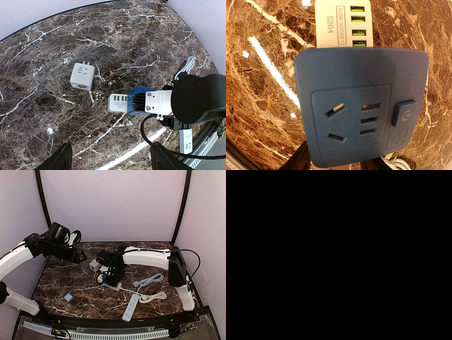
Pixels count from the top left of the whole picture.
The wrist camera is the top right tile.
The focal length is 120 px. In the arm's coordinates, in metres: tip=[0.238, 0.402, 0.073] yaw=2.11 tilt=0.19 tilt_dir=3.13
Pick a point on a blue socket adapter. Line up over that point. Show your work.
Blue socket adapter: pixel (362, 106)
Spot straight below the gripper: (331, 113)
Gap right in the image ≈ 0.006 m
Gap up in the image ≈ 0.056 m
Image right, in the arm's axes = (cos(yaw), sin(yaw)) = (cos(2.11), sin(2.11)) = (-0.513, 0.858)
Image up, in the arm's axes = (-sin(yaw), cos(yaw)) = (-0.858, -0.513)
Move = gap right × image right + gap up × image up = 0.006 × (-0.513, 0.858) + 0.056 × (-0.858, -0.513) = (-0.051, -0.024) m
Target = tip + move = (0.238, 0.402) + (-0.051, -0.024) = (0.187, 0.378) m
Length of the move = √((-0.051)² + (-0.024)²) = 0.056 m
Already lined up (within 0.02 m)? 0.056 ≥ 0.02, so no
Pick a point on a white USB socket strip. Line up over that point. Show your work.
White USB socket strip: pixel (342, 23)
Spot straight below the gripper: (331, 113)
Gap right in the image ≈ 0.008 m
Gap up in the image ≈ 0.099 m
Image right, in the arm's axes = (cos(yaw), sin(yaw)) = (cos(2.11), sin(2.11)) = (-0.513, 0.858)
Image up, in the arm's axes = (-sin(yaw), cos(yaw)) = (-0.858, -0.513)
Move = gap right × image right + gap up × image up = 0.008 × (-0.513, 0.858) + 0.099 × (-0.858, -0.513) = (-0.089, -0.044) m
Target = tip + move = (0.238, 0.402) + (-0.089, -0.044) = (0.149, 0.358) m
Length of the move = √((-0.089)² + (-0.044)²) = 0.099 m
Already lined up (within 0.02 m)? 0.099 ≥ 0.02, so no
